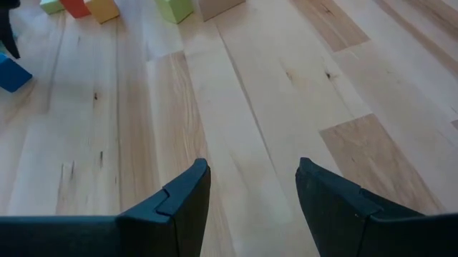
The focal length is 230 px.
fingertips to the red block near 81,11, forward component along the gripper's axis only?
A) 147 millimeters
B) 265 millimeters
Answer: B) 265 millimeters
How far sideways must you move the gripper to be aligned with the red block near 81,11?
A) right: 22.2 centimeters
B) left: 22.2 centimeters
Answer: B) left: 22.2 centimeters
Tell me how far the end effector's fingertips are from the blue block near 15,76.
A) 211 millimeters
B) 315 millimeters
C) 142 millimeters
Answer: B) 315 millimeters
